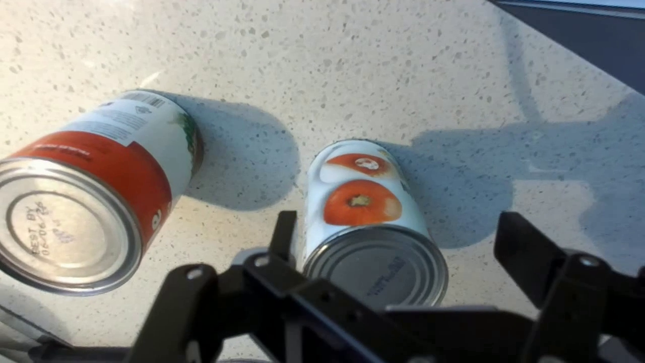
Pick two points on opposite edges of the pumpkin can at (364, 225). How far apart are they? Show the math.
True size ~ 6.3 cm
Edges: (306, 225), (426, 225)
Size in pixels = 426 - 306 = 120 px
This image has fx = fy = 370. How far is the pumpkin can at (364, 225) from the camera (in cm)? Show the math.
Distance from the camera = focal length * true size / size in pixels = 370 * 6.3 / 120 = 19.4 cm
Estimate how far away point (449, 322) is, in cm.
9.0
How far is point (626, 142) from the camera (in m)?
0.276
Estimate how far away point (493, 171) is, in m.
0.284
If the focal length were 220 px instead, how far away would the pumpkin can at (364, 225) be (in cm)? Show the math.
Distance from the camera = focal length * true size / size in pixels = 220 * 6.3 / 120 = 11.6 cm
